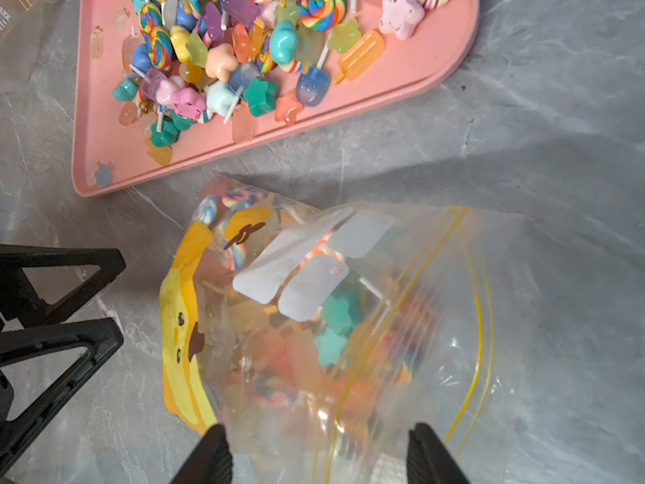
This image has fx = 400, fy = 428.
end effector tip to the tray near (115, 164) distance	34.5 cm
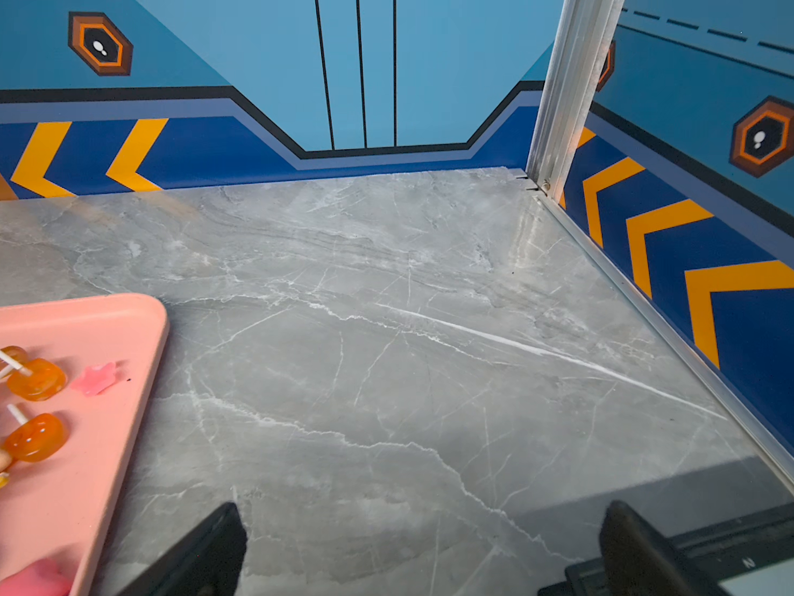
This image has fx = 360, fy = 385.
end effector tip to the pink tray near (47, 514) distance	18.6 cm
